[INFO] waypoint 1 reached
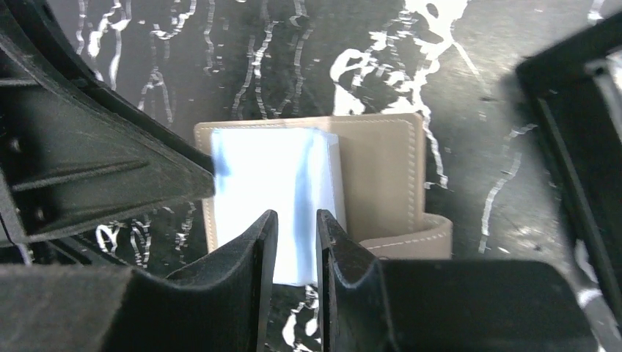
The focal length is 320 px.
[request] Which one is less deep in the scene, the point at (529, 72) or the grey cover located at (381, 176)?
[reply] The point at (529, 72).
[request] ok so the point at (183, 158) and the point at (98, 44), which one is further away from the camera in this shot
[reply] The point at (98, 44).
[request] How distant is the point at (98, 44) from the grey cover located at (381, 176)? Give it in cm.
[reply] 25 cm.
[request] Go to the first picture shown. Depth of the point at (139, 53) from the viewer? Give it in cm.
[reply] 24 cm.
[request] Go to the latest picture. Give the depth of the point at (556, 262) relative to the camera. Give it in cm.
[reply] 15 cm.
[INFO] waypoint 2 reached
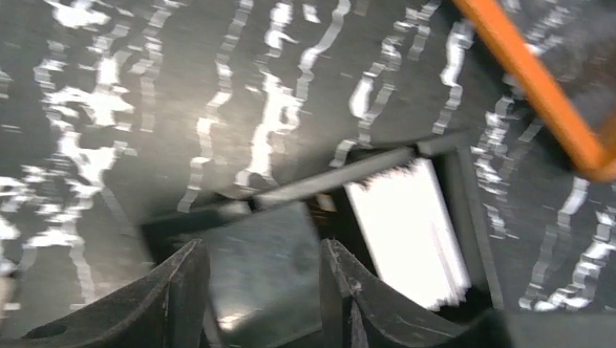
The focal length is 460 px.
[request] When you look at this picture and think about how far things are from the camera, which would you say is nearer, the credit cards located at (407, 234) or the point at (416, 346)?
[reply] The point at (416, 346).
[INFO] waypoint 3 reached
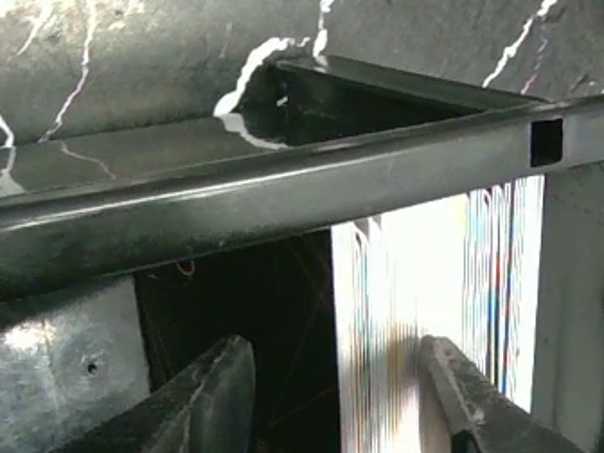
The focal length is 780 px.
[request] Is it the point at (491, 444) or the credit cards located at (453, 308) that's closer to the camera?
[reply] The point at (491, 444).
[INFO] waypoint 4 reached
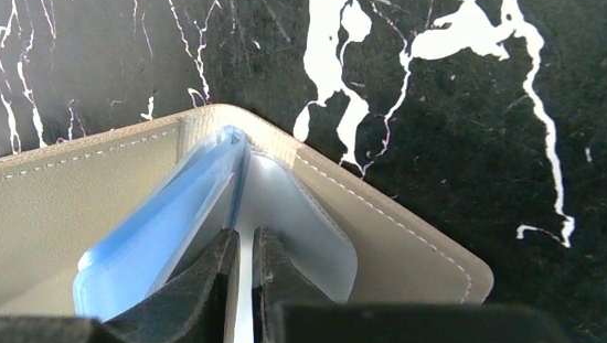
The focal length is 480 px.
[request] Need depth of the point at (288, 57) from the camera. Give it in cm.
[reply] 12 cm.
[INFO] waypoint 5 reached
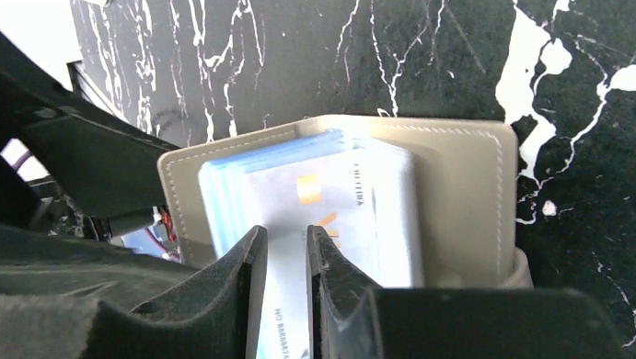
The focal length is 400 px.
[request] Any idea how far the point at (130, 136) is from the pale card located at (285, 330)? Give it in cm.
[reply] 11 cm.
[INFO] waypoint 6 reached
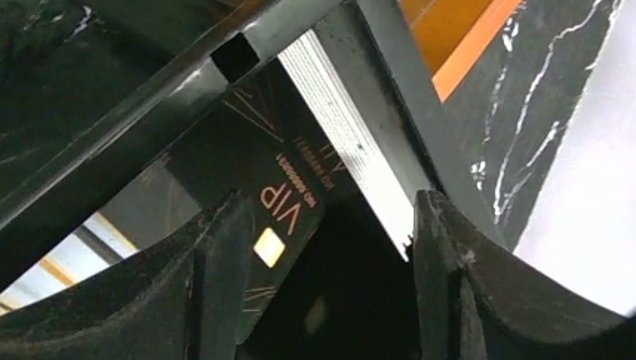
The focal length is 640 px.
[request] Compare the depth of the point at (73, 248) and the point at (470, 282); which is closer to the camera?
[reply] The point at (470, 282).
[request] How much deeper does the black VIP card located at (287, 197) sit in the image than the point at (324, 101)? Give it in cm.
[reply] 5 cm.
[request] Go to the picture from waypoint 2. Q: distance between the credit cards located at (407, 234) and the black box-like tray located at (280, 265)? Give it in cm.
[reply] 9 cm.
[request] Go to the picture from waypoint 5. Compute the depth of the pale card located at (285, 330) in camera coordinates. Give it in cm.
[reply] 17 cm.
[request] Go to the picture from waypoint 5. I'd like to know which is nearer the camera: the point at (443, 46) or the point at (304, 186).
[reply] The point at (443, 46).
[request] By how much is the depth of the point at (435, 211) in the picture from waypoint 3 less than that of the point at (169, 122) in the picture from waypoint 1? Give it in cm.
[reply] 11 cm.
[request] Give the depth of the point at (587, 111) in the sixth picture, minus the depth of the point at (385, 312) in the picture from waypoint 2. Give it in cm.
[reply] 24 cm.
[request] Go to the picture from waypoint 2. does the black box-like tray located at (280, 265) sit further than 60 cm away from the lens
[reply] No.
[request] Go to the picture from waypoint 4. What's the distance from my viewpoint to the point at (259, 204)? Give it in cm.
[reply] 14 cm.
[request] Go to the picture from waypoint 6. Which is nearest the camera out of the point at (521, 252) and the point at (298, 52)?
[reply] The point at (298, 52).
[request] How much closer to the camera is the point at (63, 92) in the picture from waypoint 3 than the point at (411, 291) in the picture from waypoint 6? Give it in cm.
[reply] 3 cm.
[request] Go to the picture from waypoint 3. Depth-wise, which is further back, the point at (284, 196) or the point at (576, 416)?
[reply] The point at (576, 416).
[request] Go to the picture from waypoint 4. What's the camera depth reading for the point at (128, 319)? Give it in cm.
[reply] 8 cm.
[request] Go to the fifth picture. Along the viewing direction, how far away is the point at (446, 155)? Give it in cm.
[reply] 14 cm.
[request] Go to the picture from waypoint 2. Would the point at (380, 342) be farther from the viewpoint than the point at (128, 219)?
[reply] No.
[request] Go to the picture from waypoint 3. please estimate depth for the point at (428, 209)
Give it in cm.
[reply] 13 cm.
